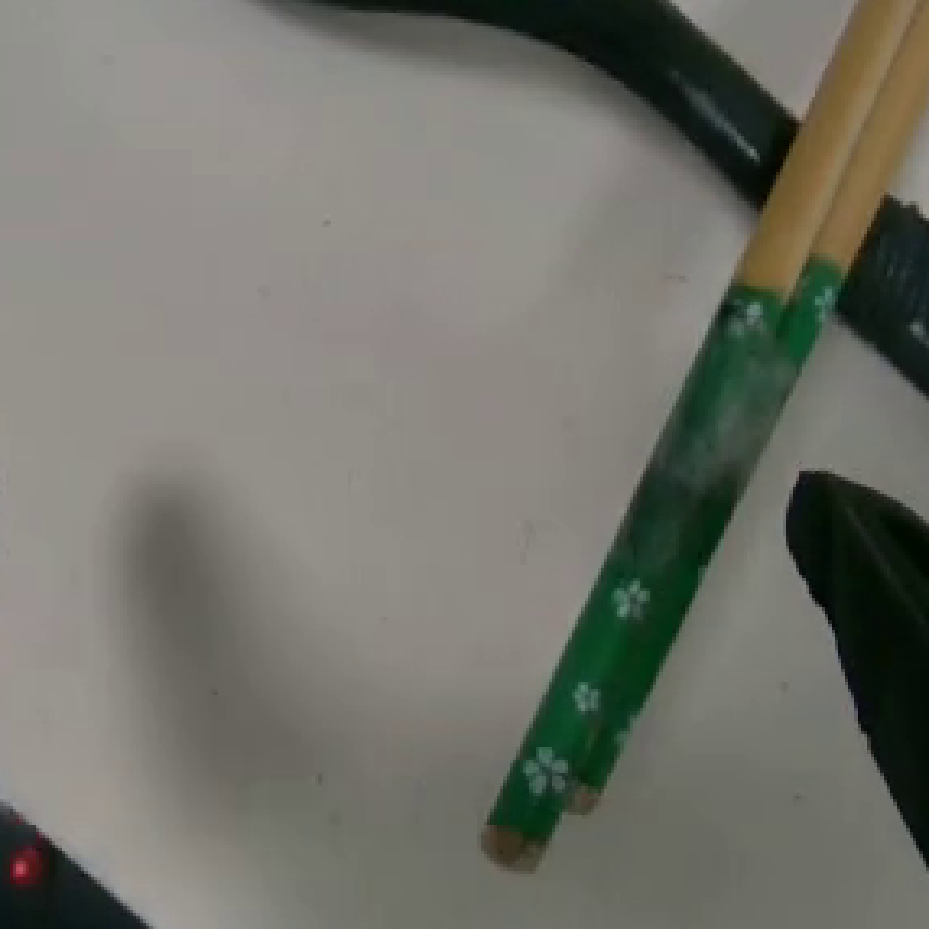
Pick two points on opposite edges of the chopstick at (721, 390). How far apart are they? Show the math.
Real size ≈ 1.2 cm
Endpoints: (690, 376), (779, 417)
Size in pixels = sqrt((779 - 690)^2 + (417 - 376)^2) = 98 px
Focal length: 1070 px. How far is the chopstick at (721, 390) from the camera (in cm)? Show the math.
Distance = focal length * real size / size in pixels = 1070 * 1.2 / 98 = 13.1 cm
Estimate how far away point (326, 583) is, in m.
0.18
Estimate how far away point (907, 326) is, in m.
0.15
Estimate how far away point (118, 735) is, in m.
0.17
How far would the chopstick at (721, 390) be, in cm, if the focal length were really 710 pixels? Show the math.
Distance = focal length * real size / size in pixels = 710 * 1.2 / 98 = 8.7 cm
